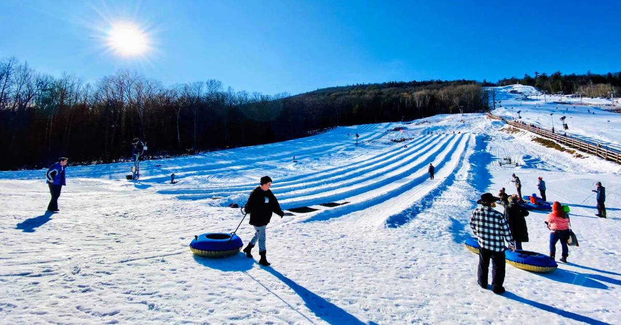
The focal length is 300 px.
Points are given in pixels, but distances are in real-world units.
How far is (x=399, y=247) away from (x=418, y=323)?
4.13 metres

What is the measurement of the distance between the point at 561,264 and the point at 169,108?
181ft

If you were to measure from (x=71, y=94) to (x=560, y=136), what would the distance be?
209ft

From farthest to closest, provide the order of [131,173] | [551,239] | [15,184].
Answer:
1. [131,173]
2. [15,184]
3. [551,239]

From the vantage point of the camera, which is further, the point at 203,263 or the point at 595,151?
the point at 595,151

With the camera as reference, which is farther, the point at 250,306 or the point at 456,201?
the point at 456,201

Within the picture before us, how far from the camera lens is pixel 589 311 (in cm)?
514

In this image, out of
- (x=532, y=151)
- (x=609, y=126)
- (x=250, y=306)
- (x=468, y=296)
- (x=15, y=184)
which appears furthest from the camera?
(x=609, y=126)

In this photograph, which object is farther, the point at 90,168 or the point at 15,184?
the point at 90,168

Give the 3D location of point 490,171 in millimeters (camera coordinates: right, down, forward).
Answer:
(16169, 791, 26828)

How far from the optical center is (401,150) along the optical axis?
3781cm

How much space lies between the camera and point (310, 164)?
1190 inches

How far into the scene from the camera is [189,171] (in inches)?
1027

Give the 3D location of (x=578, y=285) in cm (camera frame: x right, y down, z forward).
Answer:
(568, 261, 631)

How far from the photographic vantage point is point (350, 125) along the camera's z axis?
78.8m

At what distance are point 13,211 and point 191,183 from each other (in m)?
11.8

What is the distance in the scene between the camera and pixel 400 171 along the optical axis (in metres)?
25.7

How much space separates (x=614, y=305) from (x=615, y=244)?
6.09 m

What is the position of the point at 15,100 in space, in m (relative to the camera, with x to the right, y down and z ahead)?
(-36.30, -7.64, 36.69)

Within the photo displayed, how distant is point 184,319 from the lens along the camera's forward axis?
3.78 m

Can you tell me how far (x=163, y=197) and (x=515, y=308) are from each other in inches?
547

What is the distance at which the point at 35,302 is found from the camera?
3848 mm

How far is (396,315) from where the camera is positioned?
14.7ft
